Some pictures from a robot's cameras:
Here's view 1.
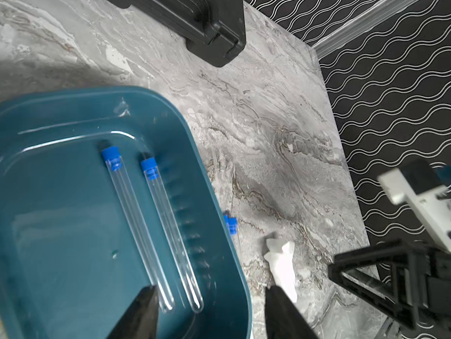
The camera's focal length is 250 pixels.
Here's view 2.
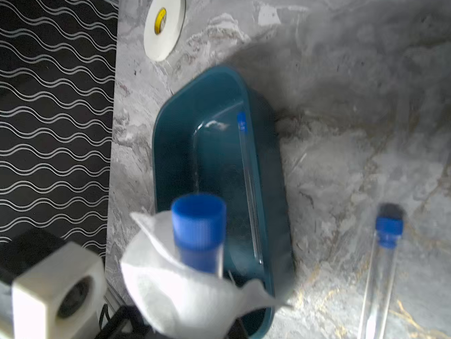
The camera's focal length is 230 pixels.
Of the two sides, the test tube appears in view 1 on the left.
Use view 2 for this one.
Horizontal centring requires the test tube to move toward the left.
